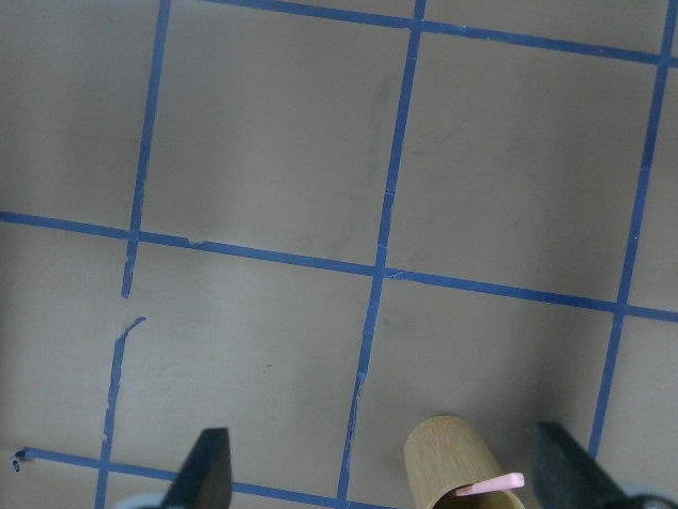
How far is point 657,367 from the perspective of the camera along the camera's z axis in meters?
0.479

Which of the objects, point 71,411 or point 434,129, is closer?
point 434,129

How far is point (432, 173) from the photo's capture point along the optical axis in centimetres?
47.6

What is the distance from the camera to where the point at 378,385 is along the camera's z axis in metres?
0.491

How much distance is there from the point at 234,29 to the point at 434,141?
21.9 cm

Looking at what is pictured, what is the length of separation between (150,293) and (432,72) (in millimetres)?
348

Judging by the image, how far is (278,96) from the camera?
47.7 cm

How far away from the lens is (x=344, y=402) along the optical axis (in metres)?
0.493

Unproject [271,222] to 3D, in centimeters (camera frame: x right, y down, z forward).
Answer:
(-6.6, -3.1, 48.5)

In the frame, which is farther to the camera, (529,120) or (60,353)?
(60,353)

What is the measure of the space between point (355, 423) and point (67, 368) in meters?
0.295

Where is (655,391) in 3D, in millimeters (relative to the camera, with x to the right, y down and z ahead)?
(308, 134, 481)

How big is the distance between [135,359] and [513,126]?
0.434m

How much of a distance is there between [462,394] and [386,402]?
0.246 ft

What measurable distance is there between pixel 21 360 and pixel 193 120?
0.299 m

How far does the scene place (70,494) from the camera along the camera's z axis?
1.674 ft

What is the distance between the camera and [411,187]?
47.8cm

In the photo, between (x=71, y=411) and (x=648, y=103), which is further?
(x=71, y=411)

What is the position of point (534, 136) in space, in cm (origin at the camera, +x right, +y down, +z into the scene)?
(18.5, -11.2, 47.0)

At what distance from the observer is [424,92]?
0.472 metres

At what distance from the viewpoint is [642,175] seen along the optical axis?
46.9 cm
